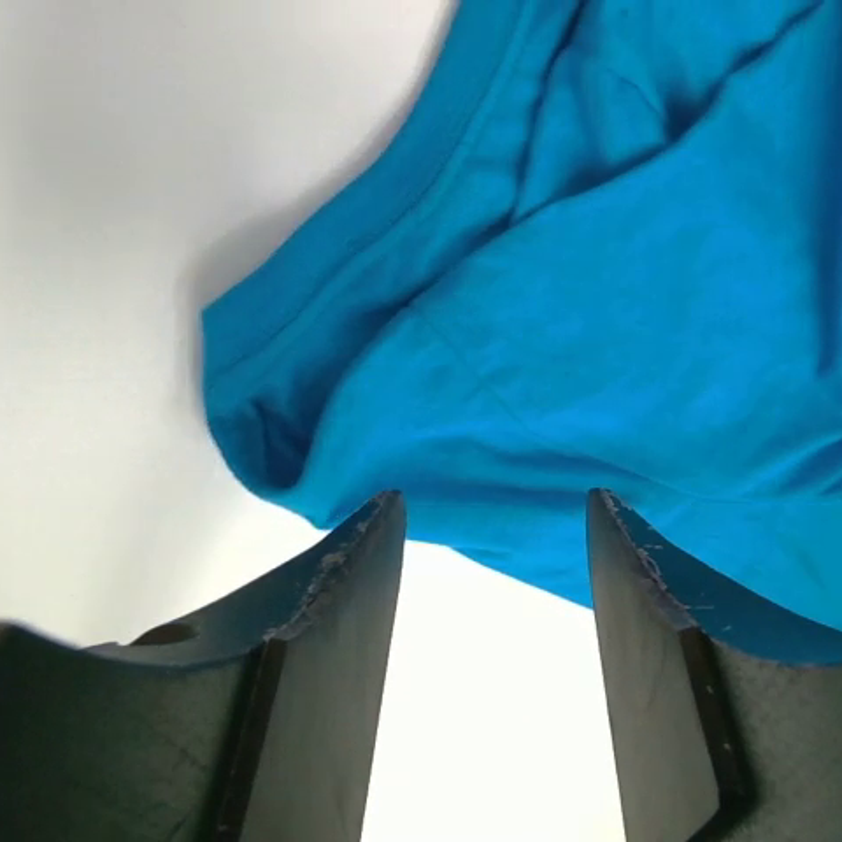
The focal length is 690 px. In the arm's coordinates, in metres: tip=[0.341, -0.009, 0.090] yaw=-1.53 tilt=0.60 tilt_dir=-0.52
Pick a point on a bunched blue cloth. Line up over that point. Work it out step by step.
Bunched blue cloth: pixel (669, 300)
Spot straight below the gripper: (404, 378)
Offset right in the image ≈ 0.091 m
Offset up in the image ≈ 0.017 m
Image right, in the arm's axes = (cos(yaw), sin(yaw)) = (cos(-1.53), sin(-1.53)) = (0.041, -0.999)
Image up, in the arm's axes = (-sin(yaw), cos(yaw)) = (0.999, 0.041)
Move = offset right × image right + offset up × image up = 0.091 × (0.041, -0.999) + 0.017 × (0.999, 0.041) = (0.021, -0.090) m
Target = tip + move = (0.341, -0.009) + (0.021, -0.090) = (0.362, -0.099) m
Length of the move = √(0.021² + (-0.090)²) = 0.092 m
Already lined up (within 0.02 m)? 0.092 ≥ 0.02, so no
